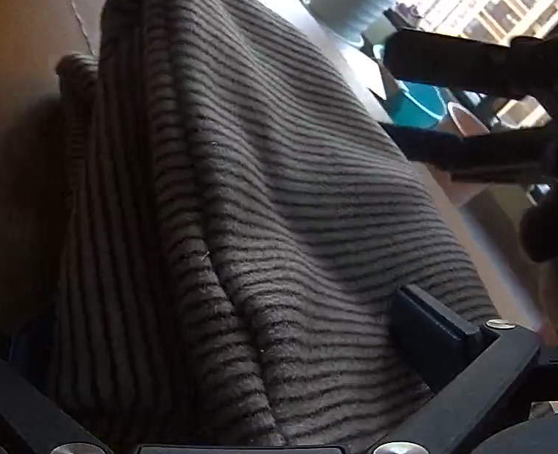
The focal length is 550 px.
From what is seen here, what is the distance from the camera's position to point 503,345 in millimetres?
93

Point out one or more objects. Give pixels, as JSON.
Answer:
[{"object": "grey-and-white striped knit garment", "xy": [237, 179]}]

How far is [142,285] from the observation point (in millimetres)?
121

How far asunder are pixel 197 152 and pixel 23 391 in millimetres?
67

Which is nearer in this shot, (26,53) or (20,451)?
(20,451)

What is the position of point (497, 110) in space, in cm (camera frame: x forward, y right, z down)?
(201.8, 86.7, -43.8)

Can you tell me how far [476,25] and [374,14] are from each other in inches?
17.66

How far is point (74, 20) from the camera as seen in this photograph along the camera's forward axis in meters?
0.254

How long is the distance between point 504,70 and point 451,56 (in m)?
0.018

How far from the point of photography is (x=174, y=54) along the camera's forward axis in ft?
0.428

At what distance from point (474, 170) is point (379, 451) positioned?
8.30 inches

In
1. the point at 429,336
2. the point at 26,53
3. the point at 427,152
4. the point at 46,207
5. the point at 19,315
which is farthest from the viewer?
the point at 427,152

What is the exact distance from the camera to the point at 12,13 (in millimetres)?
225

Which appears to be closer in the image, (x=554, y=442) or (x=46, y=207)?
(x=554, y=442)

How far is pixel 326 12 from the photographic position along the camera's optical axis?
1969 mm

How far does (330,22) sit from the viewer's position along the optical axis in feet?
6.507

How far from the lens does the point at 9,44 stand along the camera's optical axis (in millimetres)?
213

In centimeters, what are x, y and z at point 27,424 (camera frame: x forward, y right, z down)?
(6.8, -3.4, 2.9)
